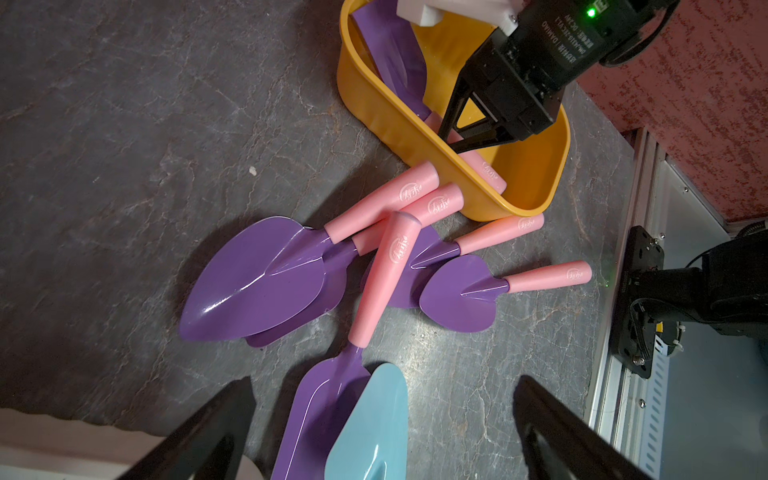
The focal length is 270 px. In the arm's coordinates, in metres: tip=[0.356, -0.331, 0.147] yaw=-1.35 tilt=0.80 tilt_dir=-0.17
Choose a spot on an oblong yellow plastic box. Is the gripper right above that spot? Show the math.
Oblong yellow plastic box: at (365, 105)
Spot straight below the gripper: (319, 346)
Error right in the image ≈ 0.024 m
Error up in the image ≈ 0.191 m
Image right, in the arm's axes = (cos(yaw), sin(yaw)) = (cos(-1.35), sin(-1.35)) = (0.219, -0.976)
Image up, in the arm's axes = (-sin(yaw), cos(yaw)) = (0.976, 0.219)
Move = error right × image right + error up × image up = 0.024 × (0.219, -0.976) + 0.191 × (0.976, 0.219) = (0.192, 0.018) m
Goal = tip + move = (0.356, -0.331) + (0.192, 0.018) = (0.548, -0.313) m
Distance to move = √(0.192² + 0.018²) = 0.193 m
Lined up (within 0.02 m)? 0.193 ≥ 0.02, so no
